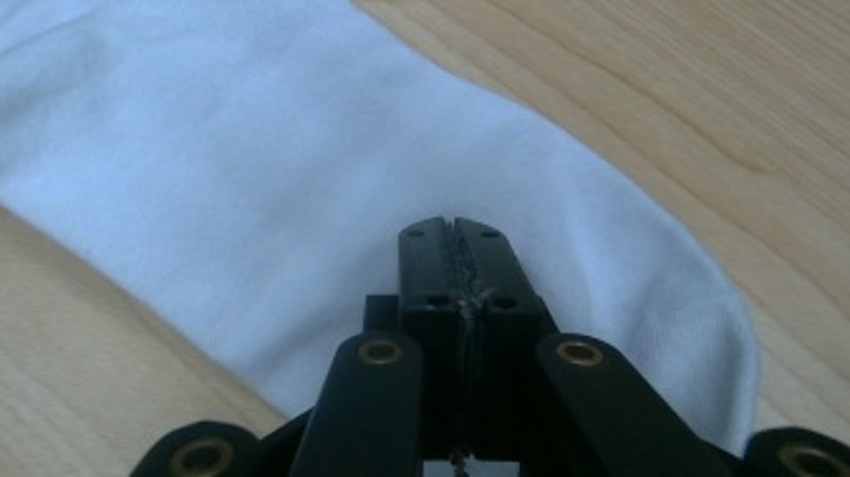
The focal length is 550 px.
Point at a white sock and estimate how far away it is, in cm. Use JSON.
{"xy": [175, 104], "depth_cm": 12.0}
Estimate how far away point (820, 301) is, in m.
0.121
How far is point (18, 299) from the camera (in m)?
0.108
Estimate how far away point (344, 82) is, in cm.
12.2
